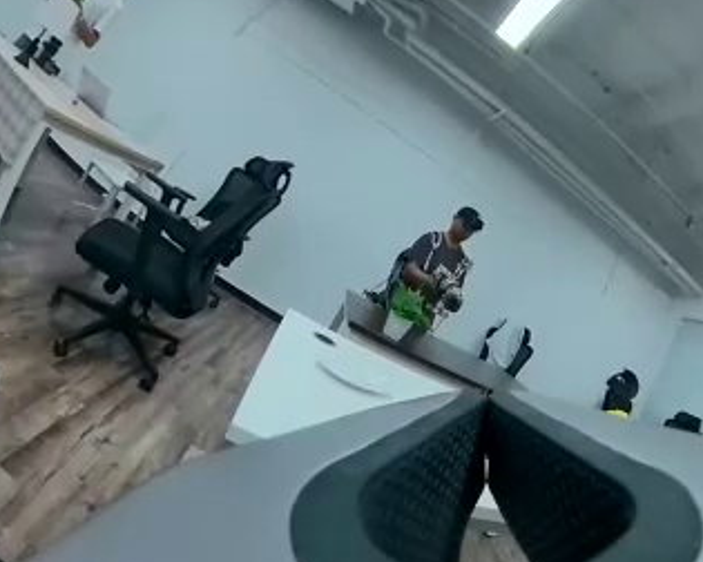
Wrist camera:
Input: In the actual world, the spot at (695, 41) is how far from the spot at (608, 373)? No need to be exact. Answer in a sentence.
Output: Measured point to point, the spot at (695, 41) and the spot at (608, 373) are 3.9m apart.
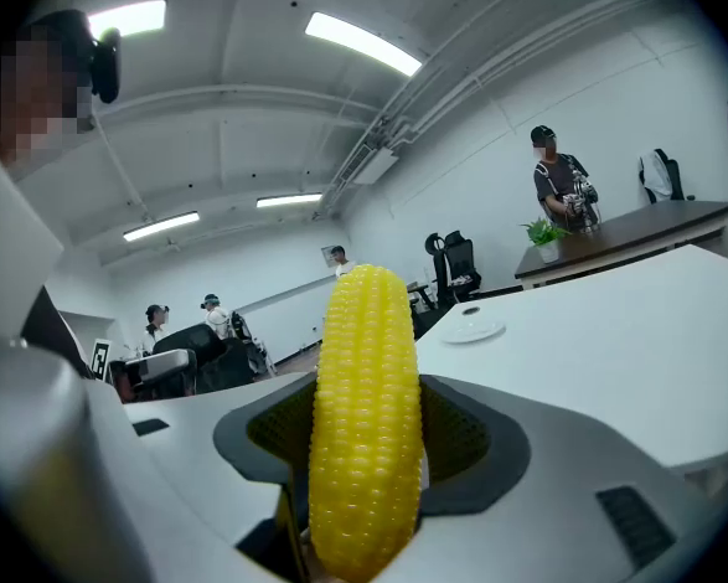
Input: In the actual world, the spot at (339, 179) is how far from the spot at (495, 282)? No need to be exact. Answer in a sentence.
Output: Measured point to point, the spot at (339, 179) and the spot at (495, 282) are 3.6m apart.
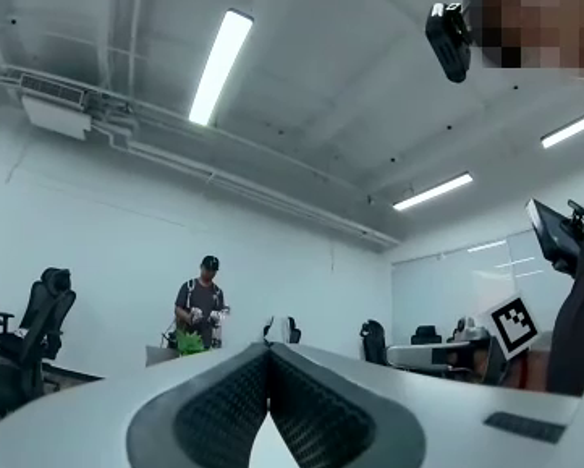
Input: In the actual world, the spot at (363, 313) is how far from the spot at (314, 29)? No need to be exact. Answer in a sentence.
Output: Measured point to point, the spot at (363, 313) and the spot at (314, 29) are 4.4m apart.
